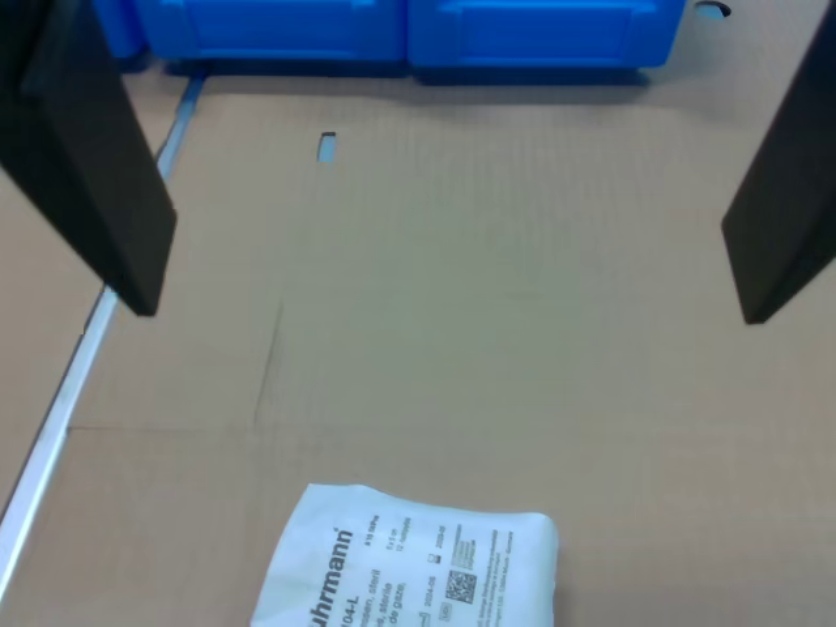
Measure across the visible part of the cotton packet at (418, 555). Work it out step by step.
Actual size: about 8.7 cm
Edges: (273, 555), (557, 555)
Apparent size = 557 - 273 = 284 px
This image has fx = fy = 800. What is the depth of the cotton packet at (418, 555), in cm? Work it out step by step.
Depth = focal length * actual size / apparent size = 800 * 8.7 / 284 = 24.5 cm
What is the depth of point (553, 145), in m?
0.444
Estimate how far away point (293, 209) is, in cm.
40.7
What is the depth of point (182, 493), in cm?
29.8
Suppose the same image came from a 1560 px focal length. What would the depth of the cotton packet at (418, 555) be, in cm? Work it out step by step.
Depth = focal length * actual size / apparent size = 1560 * 8.7 / 284 = 47.8 cm
